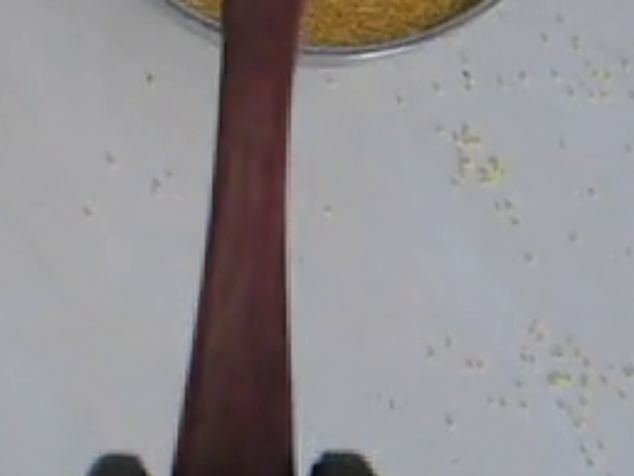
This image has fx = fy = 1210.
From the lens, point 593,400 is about 14.6 in away.
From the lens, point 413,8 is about 12.6 in away.
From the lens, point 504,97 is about 14.6 in away.
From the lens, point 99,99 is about 13.8 in away.
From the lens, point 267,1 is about 4.5 in away.
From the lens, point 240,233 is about 4.2 in away.
